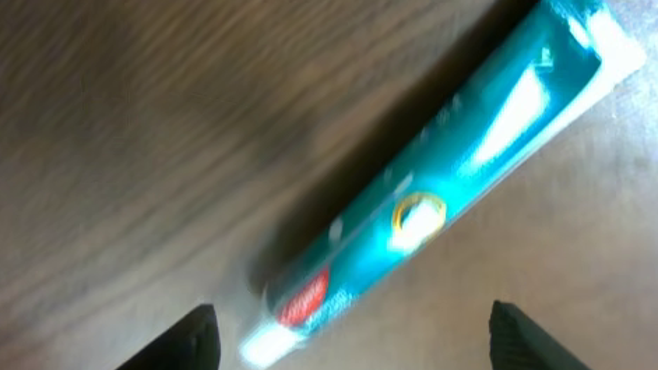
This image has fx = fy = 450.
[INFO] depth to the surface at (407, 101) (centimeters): 12.8
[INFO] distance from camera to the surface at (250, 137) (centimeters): 13.5
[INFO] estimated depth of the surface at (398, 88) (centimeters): 12.6
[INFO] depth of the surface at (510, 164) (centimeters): 11.7
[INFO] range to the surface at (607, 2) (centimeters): 11.2
